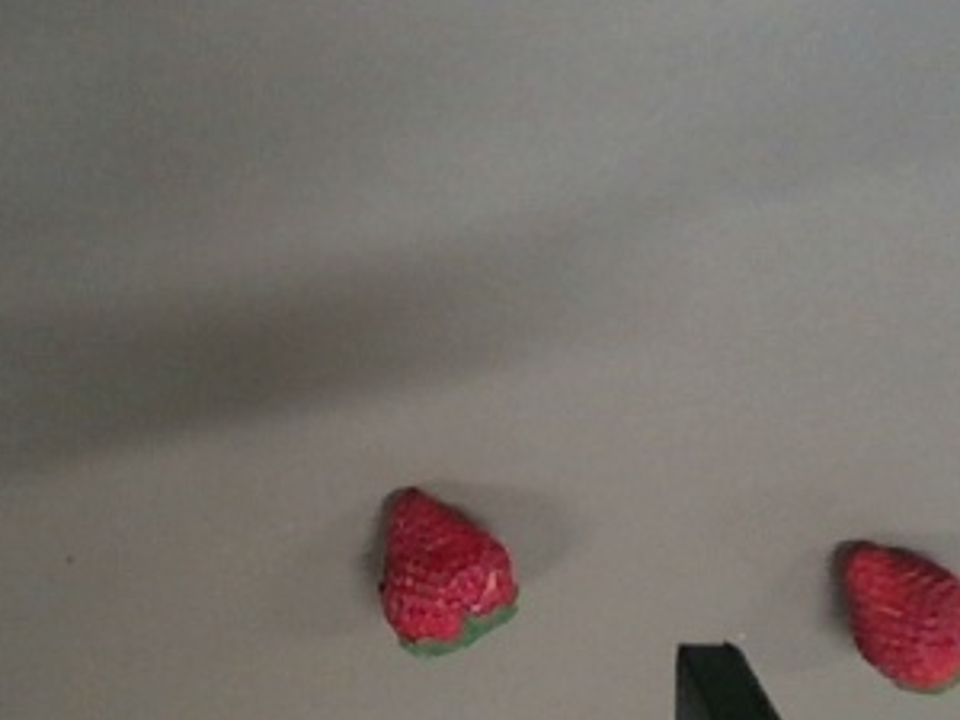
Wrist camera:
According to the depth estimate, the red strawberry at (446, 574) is 28.1 cm from the camera.
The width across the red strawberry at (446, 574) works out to 2.9 cm.
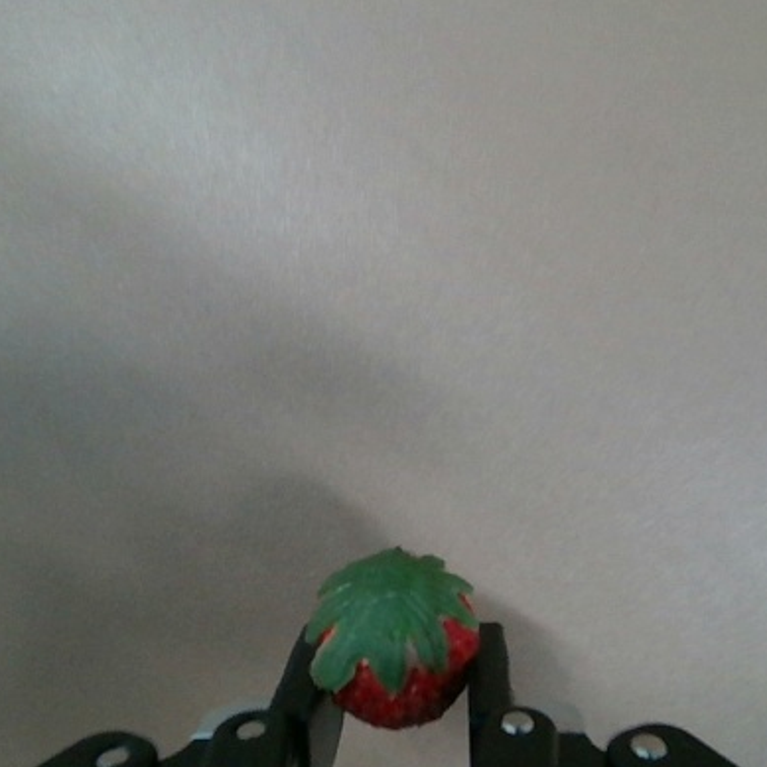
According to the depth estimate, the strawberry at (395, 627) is 13.8 cm from the camera.
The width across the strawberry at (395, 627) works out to 3.1 cm.
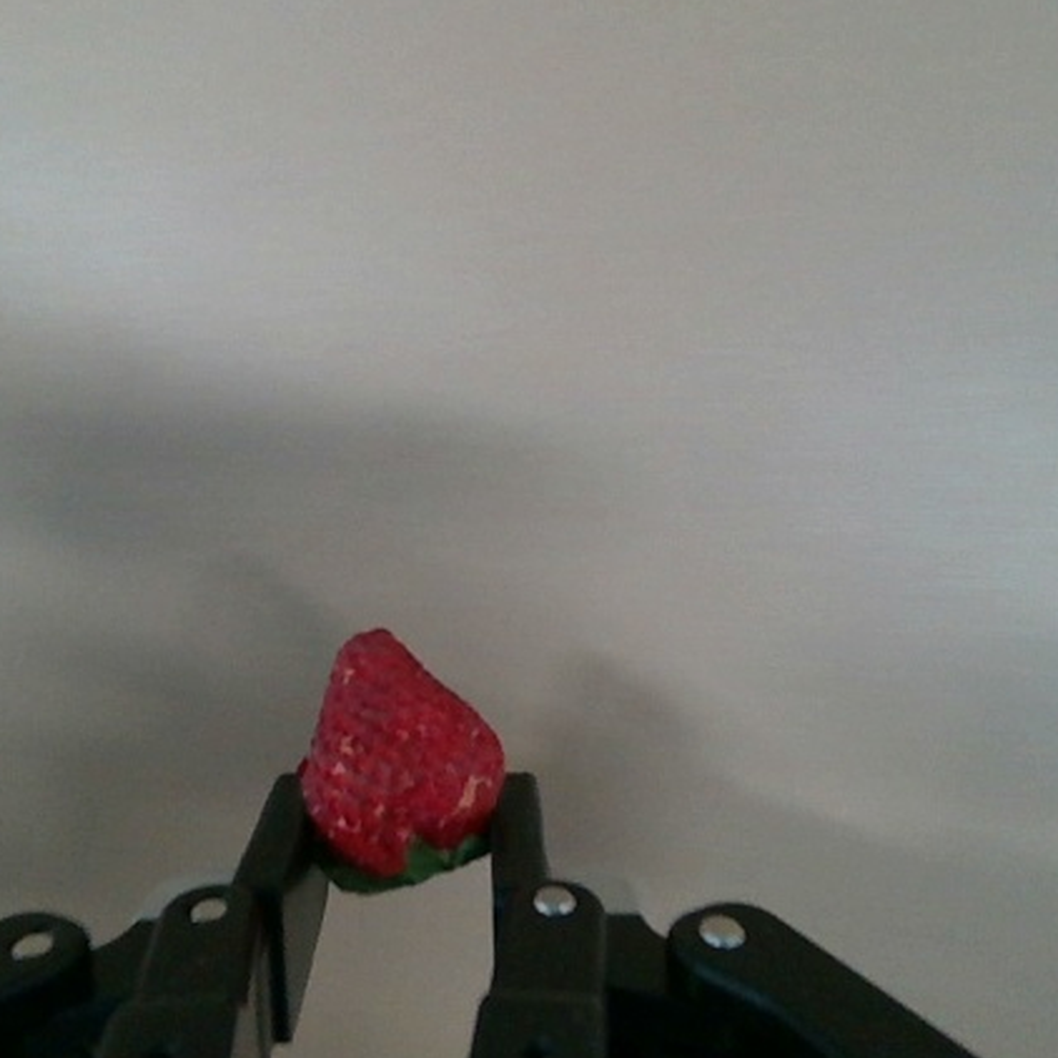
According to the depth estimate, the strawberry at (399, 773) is 13.5 cm from the camera.
